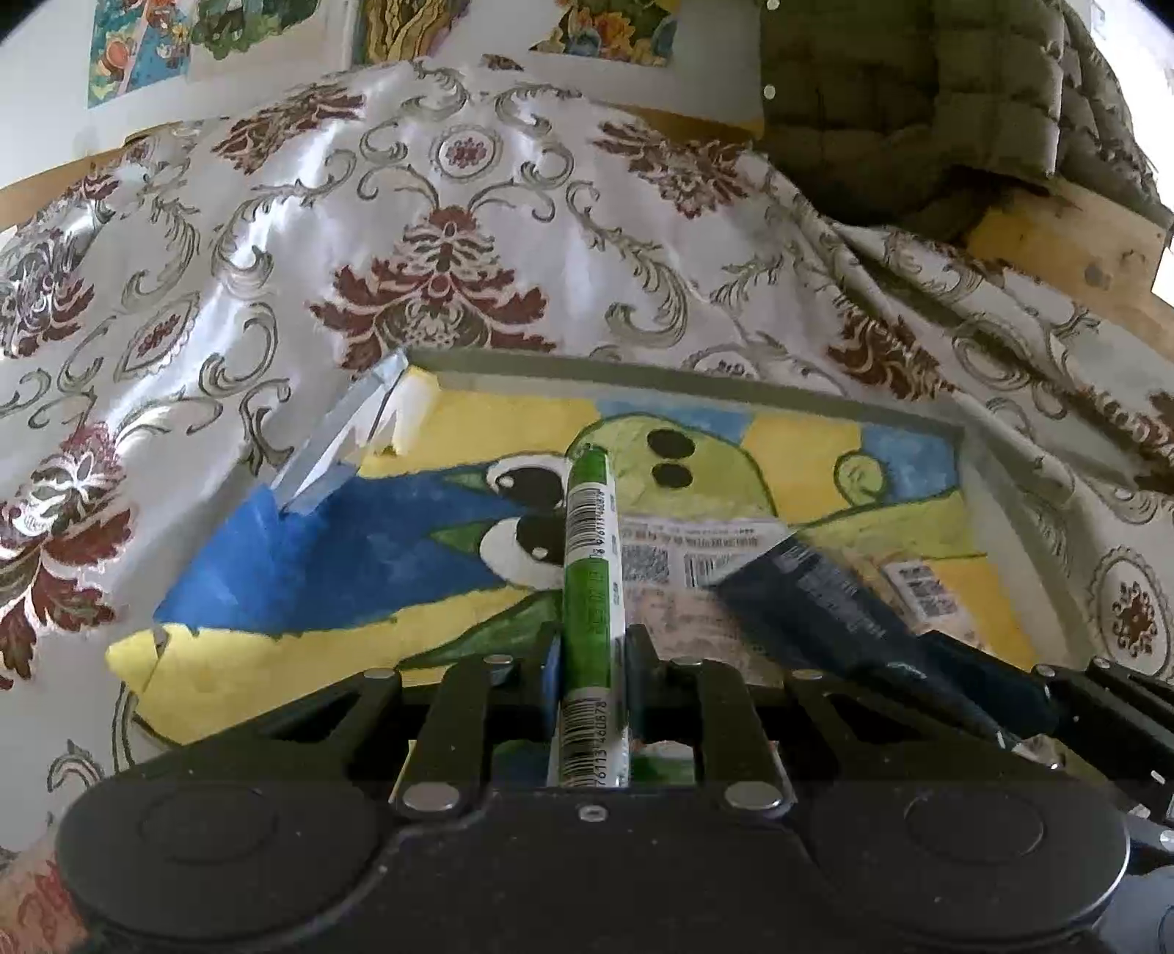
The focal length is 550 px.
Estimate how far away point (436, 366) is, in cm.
30.1
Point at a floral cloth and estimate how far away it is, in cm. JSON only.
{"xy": [202, 296], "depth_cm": 26.6}
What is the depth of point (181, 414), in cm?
24.6
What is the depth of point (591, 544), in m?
0.167
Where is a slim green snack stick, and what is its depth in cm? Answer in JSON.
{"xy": [593, 726], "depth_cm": 12.0}
